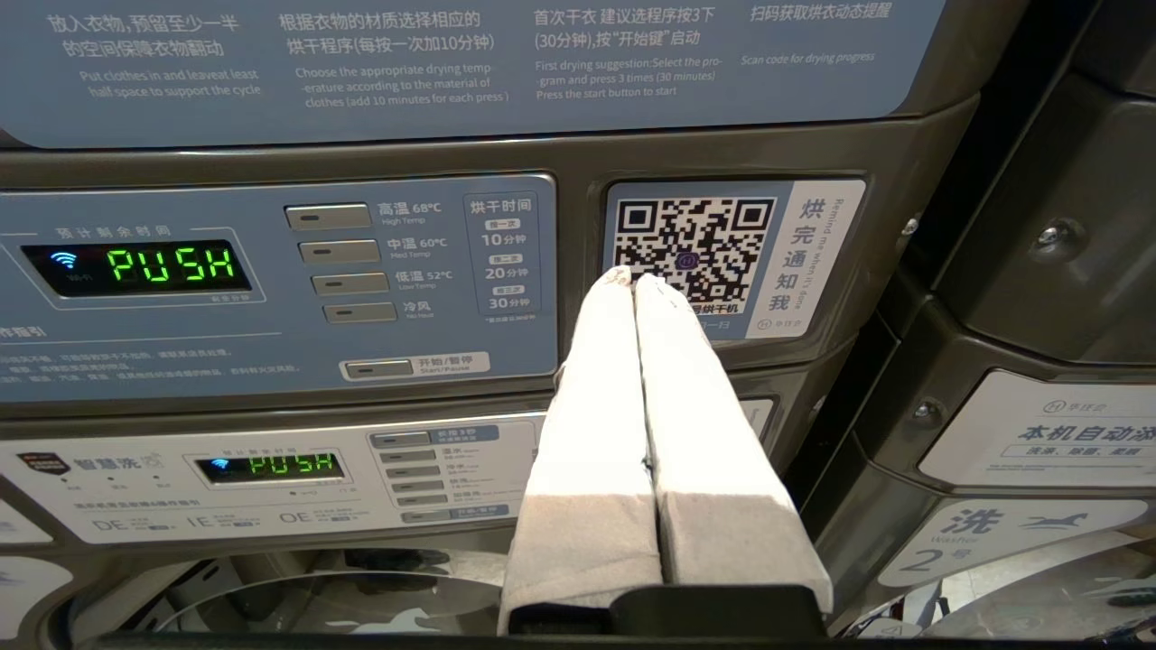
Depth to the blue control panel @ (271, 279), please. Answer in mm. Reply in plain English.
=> Somewhere near 216 mm.
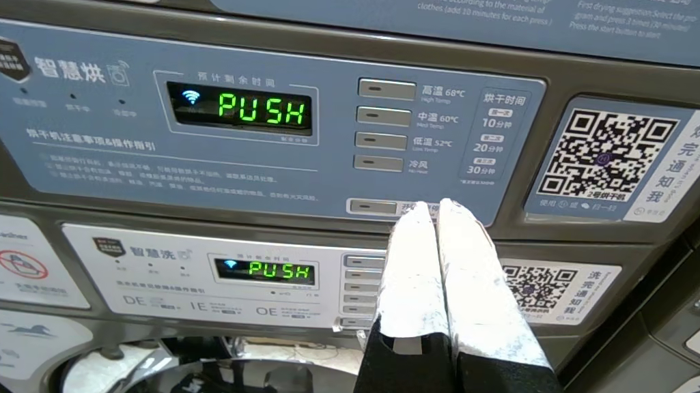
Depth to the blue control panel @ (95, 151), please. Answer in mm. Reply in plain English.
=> Somewhere near 234 mm.
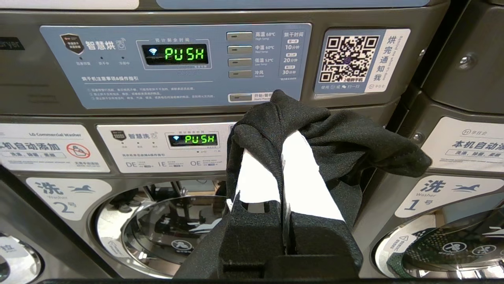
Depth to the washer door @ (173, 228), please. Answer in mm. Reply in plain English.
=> Somewhere near 595 mm.
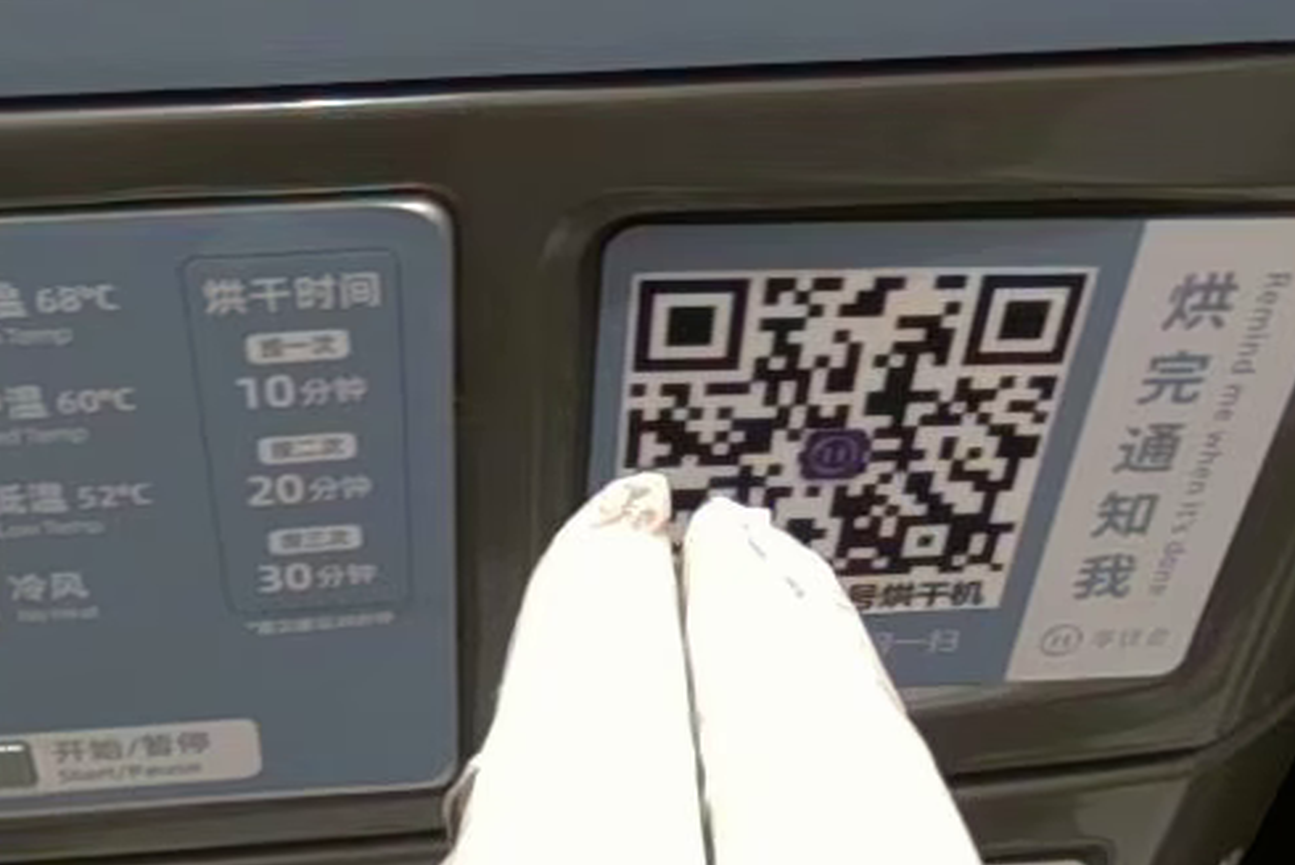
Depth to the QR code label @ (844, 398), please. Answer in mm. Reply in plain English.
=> Somewhere near 233 mm.
